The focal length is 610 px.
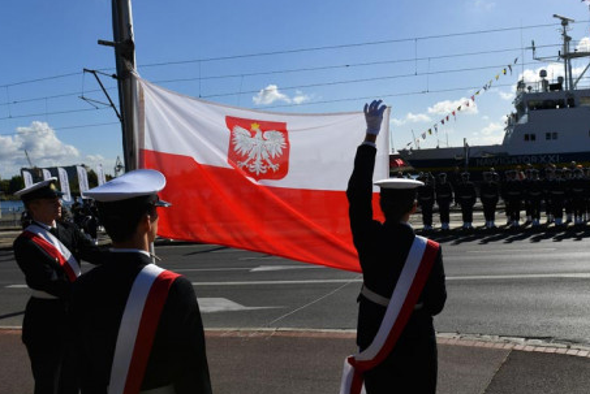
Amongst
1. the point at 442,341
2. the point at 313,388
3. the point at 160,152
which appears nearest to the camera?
the point at 160,152

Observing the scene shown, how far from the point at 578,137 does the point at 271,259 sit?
30.2 meters

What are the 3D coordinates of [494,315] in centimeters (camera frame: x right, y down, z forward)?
(270, 160, 813)

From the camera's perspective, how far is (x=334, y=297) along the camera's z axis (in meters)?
10.1

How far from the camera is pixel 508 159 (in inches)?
1544

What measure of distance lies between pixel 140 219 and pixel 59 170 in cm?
3424

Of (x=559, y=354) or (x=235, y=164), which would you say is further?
(x=559, y=354)

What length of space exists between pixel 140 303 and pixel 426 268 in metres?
1.50

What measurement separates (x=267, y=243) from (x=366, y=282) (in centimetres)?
123

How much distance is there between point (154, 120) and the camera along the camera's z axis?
4.30 meters

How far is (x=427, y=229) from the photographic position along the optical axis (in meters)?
20.0

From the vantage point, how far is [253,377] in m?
6.05

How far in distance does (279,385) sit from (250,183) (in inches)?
90.2

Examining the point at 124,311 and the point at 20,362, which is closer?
the point at 124,311

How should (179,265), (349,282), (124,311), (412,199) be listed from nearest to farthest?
(124,311) → (412,199) → (349,282) → (179,265)

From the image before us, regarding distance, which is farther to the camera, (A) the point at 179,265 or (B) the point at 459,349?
(A) the point at 179,265

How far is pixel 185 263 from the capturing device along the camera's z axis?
646 inches

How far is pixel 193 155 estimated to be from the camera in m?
4.40

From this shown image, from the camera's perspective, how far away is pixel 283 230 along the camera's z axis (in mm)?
4370

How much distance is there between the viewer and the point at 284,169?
4416 mm

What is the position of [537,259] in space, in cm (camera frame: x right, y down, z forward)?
(514, 133, 1275)

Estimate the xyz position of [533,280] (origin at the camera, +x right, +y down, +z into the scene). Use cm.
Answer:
(413, 144, 1041)

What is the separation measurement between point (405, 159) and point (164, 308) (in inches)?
1700
